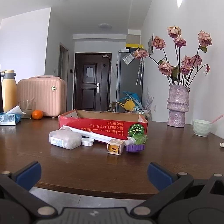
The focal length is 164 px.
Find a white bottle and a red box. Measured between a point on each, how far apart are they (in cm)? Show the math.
White bottle: pixel (64, 139), depth ~ 46.1 cm
Red box: pixel (103, 123), depth ~ 57.4 cm
Gap across the image ~ 12.4 cm
Depth gap = 57.4 - 46.1 = 11.3 cm
Straight-line distance = sqrt(gap across the image**2 + depth gap**2) = sqrt(12.4**2 + 11.3**2) = 16.8 cm
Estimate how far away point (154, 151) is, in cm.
47.3
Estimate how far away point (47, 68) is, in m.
3.096
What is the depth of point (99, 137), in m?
0.517
